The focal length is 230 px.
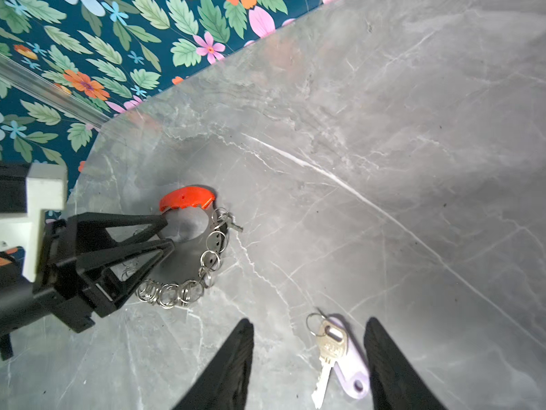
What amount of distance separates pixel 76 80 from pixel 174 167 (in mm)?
458

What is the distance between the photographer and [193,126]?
1.328 feet

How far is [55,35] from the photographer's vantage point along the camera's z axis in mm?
520

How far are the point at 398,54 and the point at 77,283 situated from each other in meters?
0.36

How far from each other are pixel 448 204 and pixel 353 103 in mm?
132

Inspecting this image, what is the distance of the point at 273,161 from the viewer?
26.7 centimetres

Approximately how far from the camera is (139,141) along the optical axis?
51.7cm

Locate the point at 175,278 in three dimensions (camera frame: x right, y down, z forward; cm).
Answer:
(-11.4, 8.2, 30.1)

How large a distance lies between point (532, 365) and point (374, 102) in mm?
207

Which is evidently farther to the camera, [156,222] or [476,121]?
[156,222]

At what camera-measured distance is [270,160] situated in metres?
0.27

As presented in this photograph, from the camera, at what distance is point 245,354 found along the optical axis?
88mm

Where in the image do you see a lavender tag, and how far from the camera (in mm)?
(352, 366), 153 mm

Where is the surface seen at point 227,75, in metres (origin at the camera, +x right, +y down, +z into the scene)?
(-0.074, -0.206, 0.398)

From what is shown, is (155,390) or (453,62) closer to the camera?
(453,62)

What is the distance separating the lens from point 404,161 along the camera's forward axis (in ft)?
0.58

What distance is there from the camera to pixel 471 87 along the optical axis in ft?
0.53

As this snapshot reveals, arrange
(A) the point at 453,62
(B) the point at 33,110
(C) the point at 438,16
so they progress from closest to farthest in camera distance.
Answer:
1. (A) the point at 453,62
2. (C) the point at 438,16
3. (B) the point at 33,110
